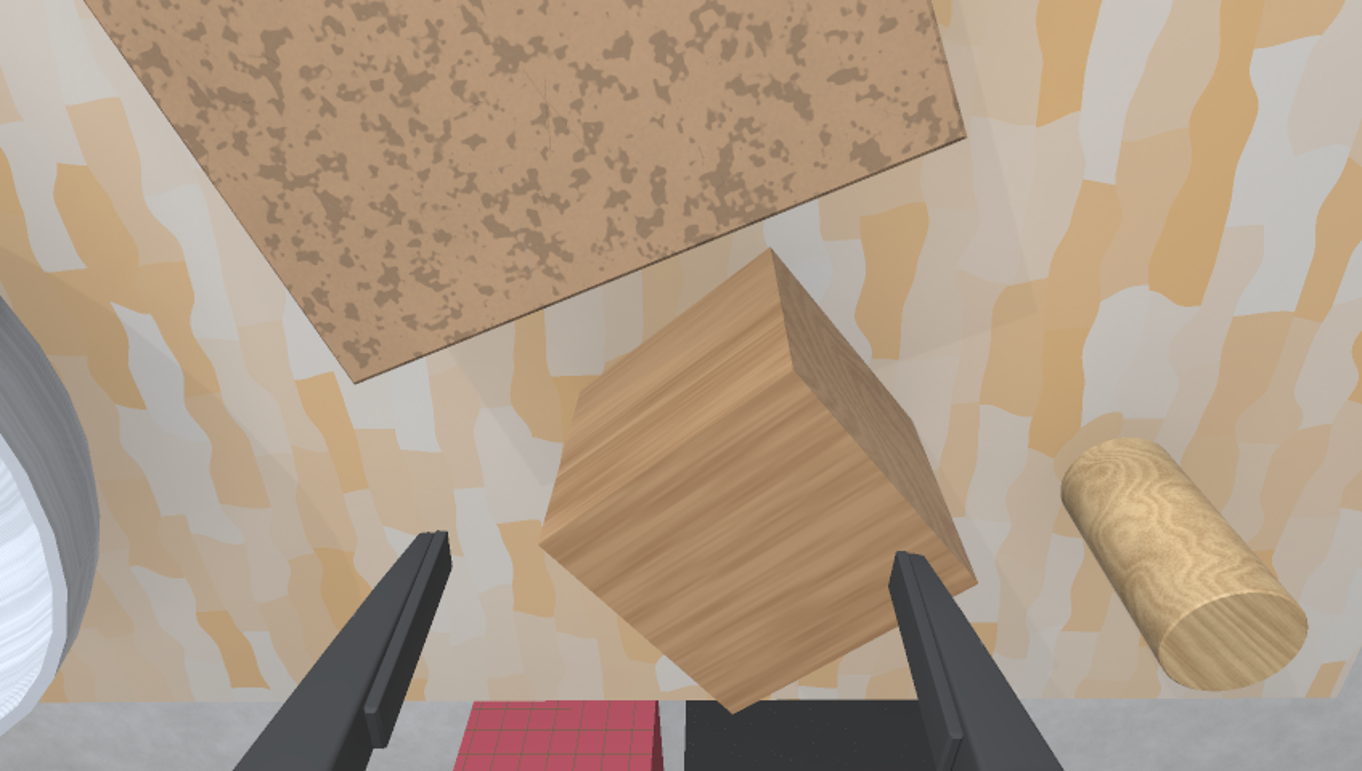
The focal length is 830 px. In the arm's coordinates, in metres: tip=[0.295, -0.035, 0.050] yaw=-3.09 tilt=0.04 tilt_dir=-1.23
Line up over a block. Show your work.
Block: at (747, 490)
Spot straight below the gripper: (673, 522)
Error right in the image: about 0.013 m
Error up in the image: about 0.007 m
Image right, in the arm's axes = (cos(yaw), sin(yaw)) = (cos(-3.09), sin(-3.09)) = (-0.999, -0.052)
Image up, in the arm's axes = (-sin(yaw), cos(yaw)) = (0.052, -0.999)
Move = error right * image right + error up * image up = 0.013 * (-0.999, -0.052) + 0.007 * (0.052, -0.999) = (-0.013, -0.008) m
Target = tip + move = (0.295, -0.035) + (-0.013, -0.008) = (0.282, -0.043) m
Distance to move = sqrt((-0.013)^2 + (-0.008)^2) = 0.015 m
Already lined up (within 0.02 m)? 0.015 < 0.02, so yes
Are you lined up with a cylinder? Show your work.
Cylinder: at (1181, 567)
Spot straight below the gripper: (673, 522)
Error right in the image: about 0.104 m
Error up in the image: about -0.016 m
Image right, in the arm's axes = (cos(yaw), sin(yaw)) = (cos(-3.09), sin(-3.09)) = (-0.999, -0.052)
Image up, in the arm's axes = (-sin(yaw), cos(yaw)) = (0.052, -0.999)
Move = error right * image right + error up * image up = 0.104 * (-0.999, -0.052) + (-0.016) * (0.052, -0.999) = (-0.105, 0.011) m
Target = tip + move = (0.295, -0.035) + (-0.105, 0.011) = (0.190, -0.024) m
Distance to move = sqrt((-0.105)^2 + 0.011^2) = 0.106 m
Lined up (within 0.02 m)? 0.106 >= 0.02, so no
